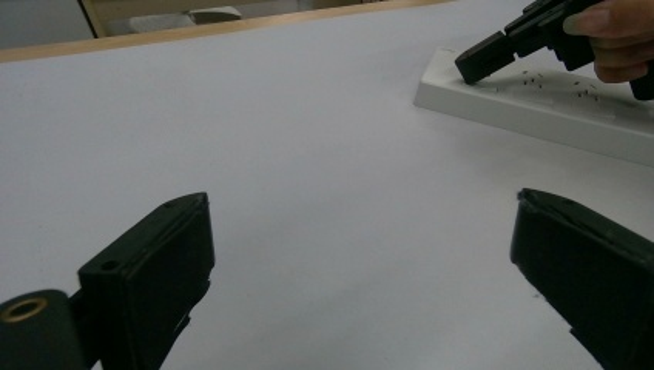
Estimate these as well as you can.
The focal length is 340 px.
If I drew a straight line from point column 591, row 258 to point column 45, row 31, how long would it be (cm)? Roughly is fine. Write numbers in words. One hundred fifty-six centimetres.
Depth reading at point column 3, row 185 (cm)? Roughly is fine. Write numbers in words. Twenty-two centimetres.
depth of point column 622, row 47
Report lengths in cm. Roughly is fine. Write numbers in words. Twenty-three centimetres.
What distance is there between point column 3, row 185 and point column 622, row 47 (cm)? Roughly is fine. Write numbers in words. Forty-two centimetres.
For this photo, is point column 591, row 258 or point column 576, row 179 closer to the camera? Point column 591, row 258.
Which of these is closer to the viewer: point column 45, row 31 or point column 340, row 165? Point column 340, row 165.
